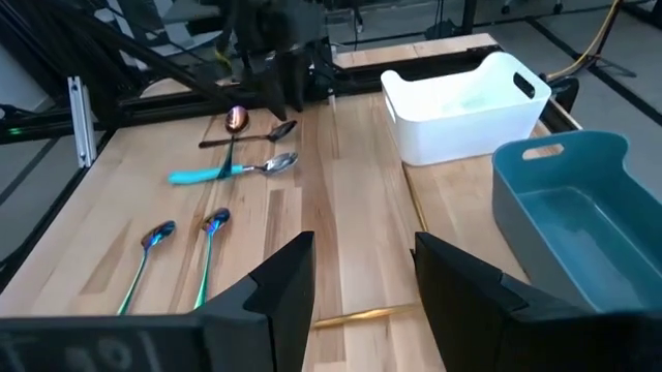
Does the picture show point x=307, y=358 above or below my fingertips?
Below

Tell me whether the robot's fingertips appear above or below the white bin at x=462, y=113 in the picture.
Below

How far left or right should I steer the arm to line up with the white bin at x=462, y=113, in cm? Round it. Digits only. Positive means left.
-14

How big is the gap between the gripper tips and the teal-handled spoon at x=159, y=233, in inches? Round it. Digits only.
15

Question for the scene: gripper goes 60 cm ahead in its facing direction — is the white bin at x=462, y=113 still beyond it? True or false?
False

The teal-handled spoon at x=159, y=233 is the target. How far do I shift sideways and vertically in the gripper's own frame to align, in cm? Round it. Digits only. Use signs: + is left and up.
23, -15

